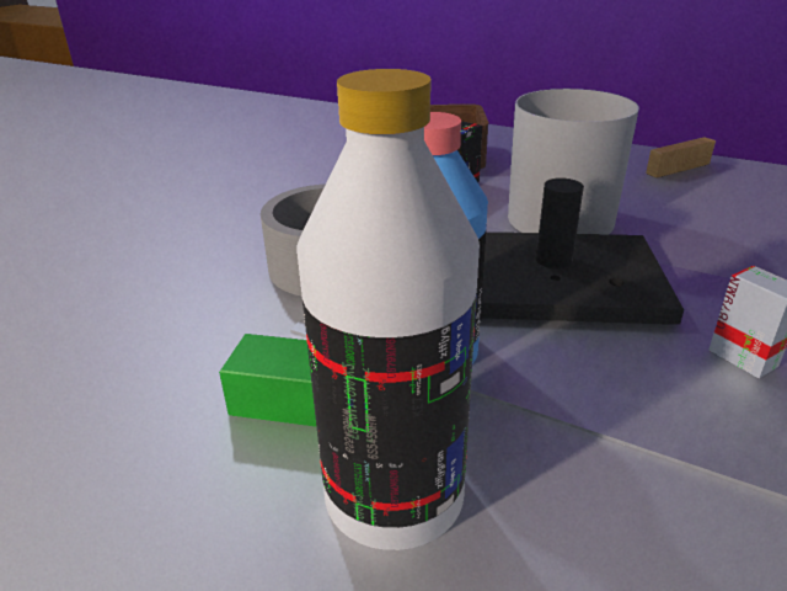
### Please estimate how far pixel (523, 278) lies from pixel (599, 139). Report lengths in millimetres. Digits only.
122

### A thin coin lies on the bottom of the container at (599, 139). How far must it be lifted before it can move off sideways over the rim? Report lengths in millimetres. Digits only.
93

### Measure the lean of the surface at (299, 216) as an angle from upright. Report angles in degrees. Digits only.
0

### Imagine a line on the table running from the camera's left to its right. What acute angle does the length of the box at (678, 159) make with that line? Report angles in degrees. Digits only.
28

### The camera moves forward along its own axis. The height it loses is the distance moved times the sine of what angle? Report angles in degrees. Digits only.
32

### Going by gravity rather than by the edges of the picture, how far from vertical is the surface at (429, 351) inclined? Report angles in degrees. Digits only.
0

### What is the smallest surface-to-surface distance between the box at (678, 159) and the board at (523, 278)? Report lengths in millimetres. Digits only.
164

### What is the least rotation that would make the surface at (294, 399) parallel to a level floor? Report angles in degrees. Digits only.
90

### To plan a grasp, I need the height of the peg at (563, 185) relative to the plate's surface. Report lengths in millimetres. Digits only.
58

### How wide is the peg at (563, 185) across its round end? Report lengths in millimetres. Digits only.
26

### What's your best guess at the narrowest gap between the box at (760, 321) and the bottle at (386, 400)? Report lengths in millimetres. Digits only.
185

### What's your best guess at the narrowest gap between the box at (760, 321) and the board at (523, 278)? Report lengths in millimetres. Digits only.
27

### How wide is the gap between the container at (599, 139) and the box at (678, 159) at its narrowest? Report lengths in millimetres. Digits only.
104

